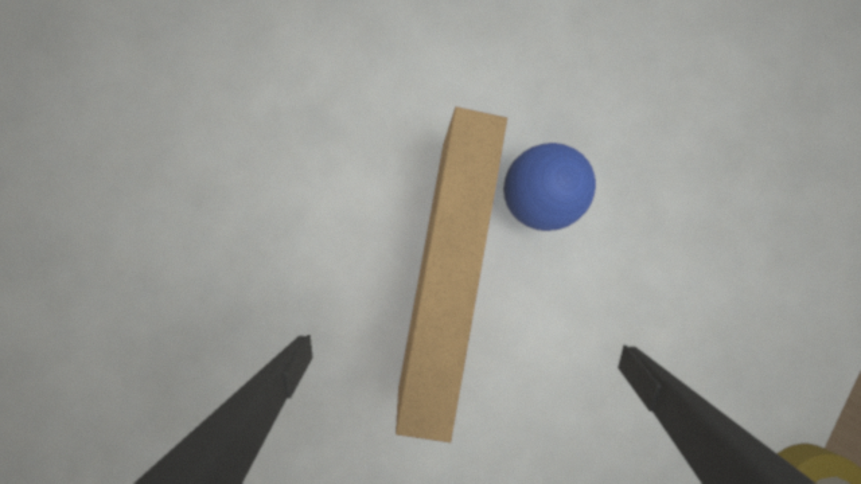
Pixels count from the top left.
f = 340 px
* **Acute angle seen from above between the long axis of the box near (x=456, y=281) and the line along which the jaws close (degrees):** 81°
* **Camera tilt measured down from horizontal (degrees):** 85°
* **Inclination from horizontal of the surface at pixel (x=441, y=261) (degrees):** 0°
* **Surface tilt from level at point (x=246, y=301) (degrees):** 0°
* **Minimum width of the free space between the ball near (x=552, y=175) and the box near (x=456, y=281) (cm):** 1.6 centimetres
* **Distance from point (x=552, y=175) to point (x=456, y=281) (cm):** 9.7 centimetres
